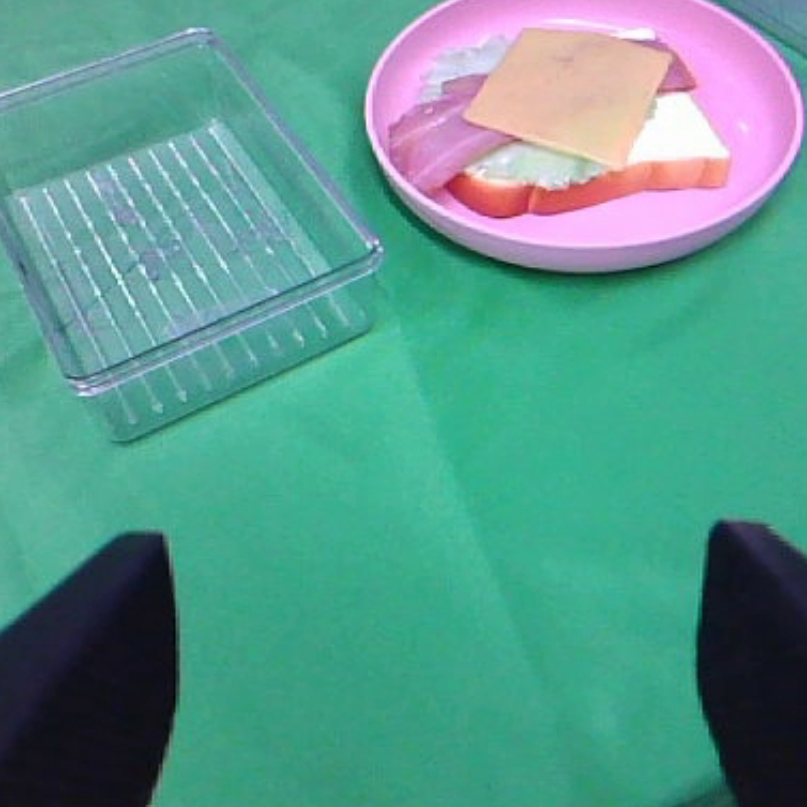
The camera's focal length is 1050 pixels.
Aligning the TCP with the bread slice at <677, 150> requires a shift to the right.
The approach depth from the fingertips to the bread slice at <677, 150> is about 39.3 cm.
